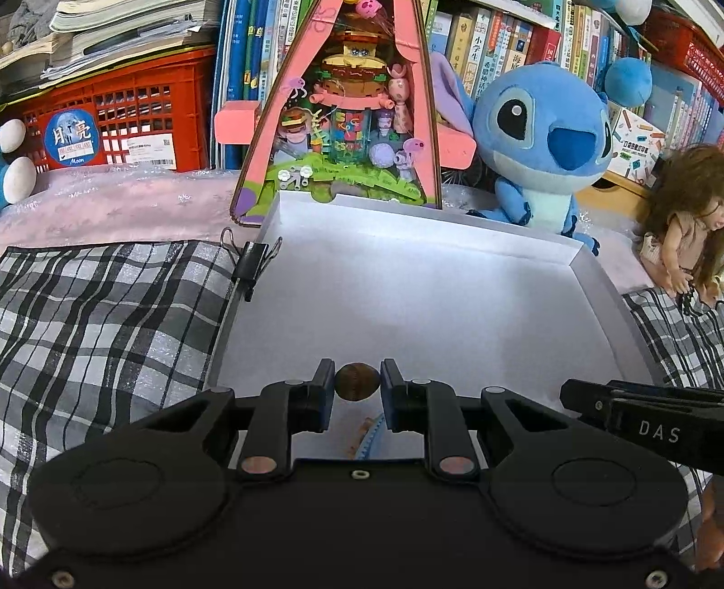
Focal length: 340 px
Prompt: I'd like the distance from the camera to the blue plush toy @ <538, 136>. I need it in inches.
Response: 8.9 in.

Prompt: If I'm looking through this camera, how far away is the red crate @ <122, 113>, in inches?
Response: 10.3 in.

Prompt: The black binder clip @ <253, 265> or the pink toy house @ <348, 109>, which one's closer?
Response: The black binder clip.

Prompt: Which is nearer to the camera, would you say: the point at <428, 357> or the point at <221, 60>?
Response: The point at <428, 357>.

Prompt: Tell me the distance between the pink toy house @ <348, 109> and the red crate @ <122, 113>. I need it in inches.
Response: 10.1 in.

